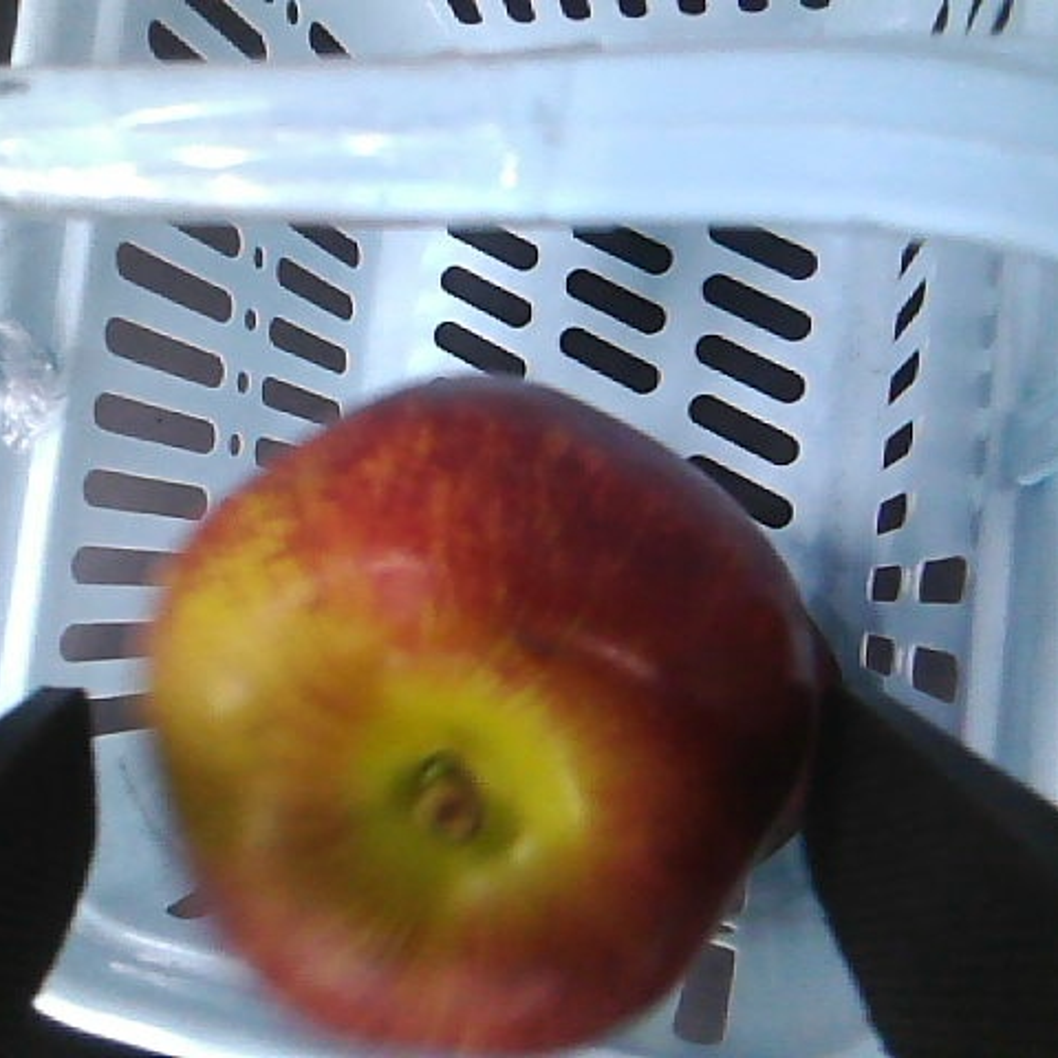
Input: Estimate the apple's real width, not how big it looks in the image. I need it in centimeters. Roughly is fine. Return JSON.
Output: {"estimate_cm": 7}
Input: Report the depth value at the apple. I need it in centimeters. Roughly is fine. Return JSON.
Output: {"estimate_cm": 11}
